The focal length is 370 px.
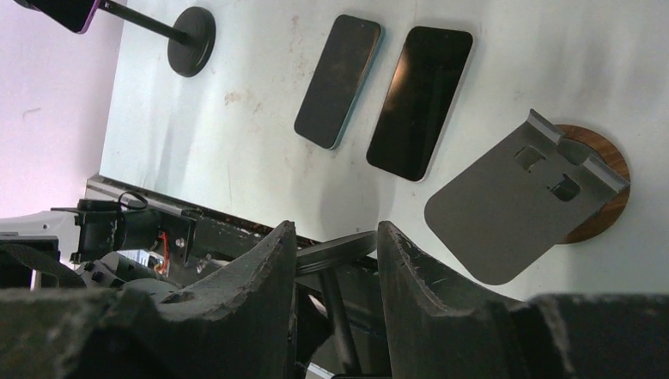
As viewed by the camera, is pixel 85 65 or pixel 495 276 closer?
pixel 495 276

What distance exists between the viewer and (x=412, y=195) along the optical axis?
0.362 meters

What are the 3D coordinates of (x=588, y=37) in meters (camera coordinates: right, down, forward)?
(0.200, -0.120, 0.284)

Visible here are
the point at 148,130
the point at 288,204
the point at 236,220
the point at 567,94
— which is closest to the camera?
the point at 567,94

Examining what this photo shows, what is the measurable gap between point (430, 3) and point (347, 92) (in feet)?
0.400

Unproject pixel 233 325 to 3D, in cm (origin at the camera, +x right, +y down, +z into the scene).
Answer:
(-1.7, 2.2, 6.1)

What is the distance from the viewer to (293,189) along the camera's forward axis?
45.3 cm

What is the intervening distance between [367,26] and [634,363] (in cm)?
41.3

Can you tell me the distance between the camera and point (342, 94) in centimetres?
41.2

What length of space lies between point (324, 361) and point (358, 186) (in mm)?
194

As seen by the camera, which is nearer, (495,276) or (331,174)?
(495,276)

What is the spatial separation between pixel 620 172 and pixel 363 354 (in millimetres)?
276

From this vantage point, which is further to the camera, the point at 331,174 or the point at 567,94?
the point at 331,174

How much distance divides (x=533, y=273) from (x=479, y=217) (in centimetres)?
11.2

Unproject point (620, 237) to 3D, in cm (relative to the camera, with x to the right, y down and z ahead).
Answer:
(20.8, 3.5, 26.5)

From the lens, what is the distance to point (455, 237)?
0.226 meters

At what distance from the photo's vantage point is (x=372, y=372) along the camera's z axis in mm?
368

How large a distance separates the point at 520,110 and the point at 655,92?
3.47 inches

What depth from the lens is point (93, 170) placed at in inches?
31.70

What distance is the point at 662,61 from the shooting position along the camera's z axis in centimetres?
25.8

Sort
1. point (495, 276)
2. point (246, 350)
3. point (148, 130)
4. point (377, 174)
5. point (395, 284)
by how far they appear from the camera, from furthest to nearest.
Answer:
point (148, 130) > point (377, 174) > point (495, 276) > point (395, 284) > point (246, 350)

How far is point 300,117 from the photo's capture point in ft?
1.467

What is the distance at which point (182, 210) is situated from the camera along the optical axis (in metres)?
0.576
